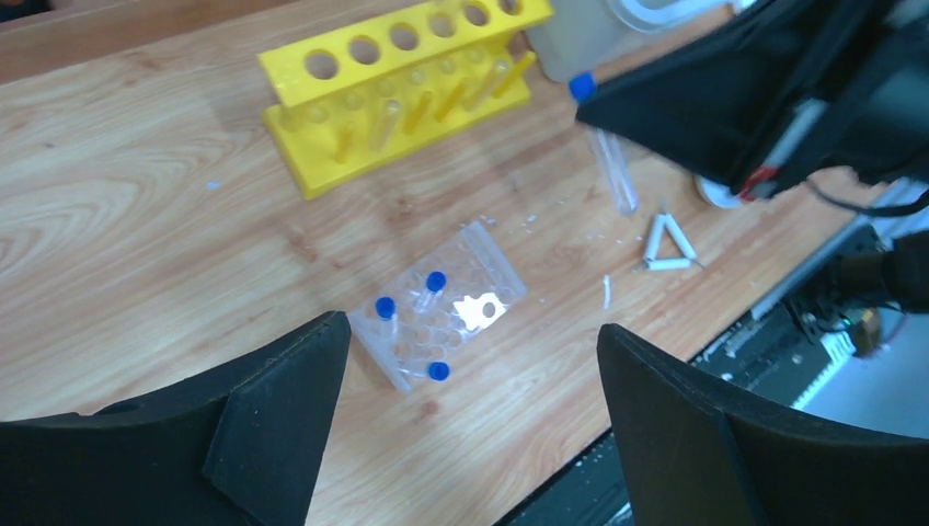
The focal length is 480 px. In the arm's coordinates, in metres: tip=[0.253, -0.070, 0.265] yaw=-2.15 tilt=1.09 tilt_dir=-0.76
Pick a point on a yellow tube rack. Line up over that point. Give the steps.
Yellow tube rack: pixel (363, 110)
Where the gripper would land: (373, 343)
Error right in the picture: about -0.021 m
Error up in the picture: about 0.193 m
Picture right, in the arm's axes = (cos(yaw), sin(yaw)) = (cos(-2.15), sin(-2.15)) = (-0.547, -0.837)
Picture up, in the arm's axes = (-sin(yaw), cos(yaw)) = (0.837, -0.547)
Move = error right * picture right + error up * picture up = -0.021 * (-0.547, -0.837) + 0.193 * (0.837, -0.547) = (0.173, -0.088) m
New position = tip + move = (0.253, -0.070) + (0.173, -0.088) = (0.426, -0.158) m
Distance to move = sqrt(0.173^2 + (-0.088)^2) = 0.194 m
Lined up before moving (within 0.02 m)? 0.194 >= 0.02, so no
